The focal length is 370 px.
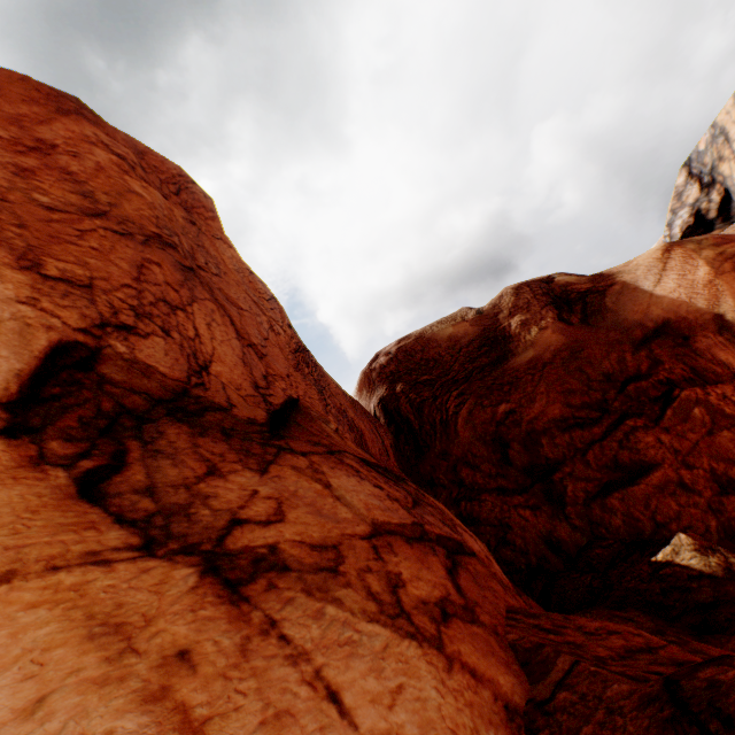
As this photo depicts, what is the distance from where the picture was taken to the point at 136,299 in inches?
207

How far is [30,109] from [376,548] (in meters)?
9.56

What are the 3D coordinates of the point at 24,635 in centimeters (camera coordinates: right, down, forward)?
(-175, 137, 188)

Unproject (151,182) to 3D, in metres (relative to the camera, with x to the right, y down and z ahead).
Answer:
(-5.04, -4.32, 8.55)

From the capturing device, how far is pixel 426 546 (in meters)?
4.06

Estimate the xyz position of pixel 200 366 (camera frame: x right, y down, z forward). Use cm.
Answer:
(-258, -1, 567)

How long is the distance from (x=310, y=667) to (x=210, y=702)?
1.84ft

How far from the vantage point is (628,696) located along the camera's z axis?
2.30 m

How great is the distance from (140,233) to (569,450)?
12.2m

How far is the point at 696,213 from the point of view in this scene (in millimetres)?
23359

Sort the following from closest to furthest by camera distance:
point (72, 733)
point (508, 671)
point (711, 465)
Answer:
point (72, 733) < point (508, 671) < point (711, 465)

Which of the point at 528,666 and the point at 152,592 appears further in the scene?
the point at 528,666

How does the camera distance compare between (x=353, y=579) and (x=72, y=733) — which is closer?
(x=72, y=733)

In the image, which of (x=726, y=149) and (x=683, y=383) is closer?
(x=683, y=383)

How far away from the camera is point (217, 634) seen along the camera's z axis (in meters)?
2.19

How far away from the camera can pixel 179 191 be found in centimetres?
955

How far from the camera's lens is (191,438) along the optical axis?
13.9ft

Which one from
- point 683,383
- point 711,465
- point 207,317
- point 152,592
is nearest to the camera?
point 152,592

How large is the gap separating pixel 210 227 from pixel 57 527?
9.35m

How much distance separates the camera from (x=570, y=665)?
8.97 feet

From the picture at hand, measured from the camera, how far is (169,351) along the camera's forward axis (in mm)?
5250

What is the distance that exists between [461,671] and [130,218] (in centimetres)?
794

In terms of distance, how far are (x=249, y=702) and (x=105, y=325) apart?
4.33 m
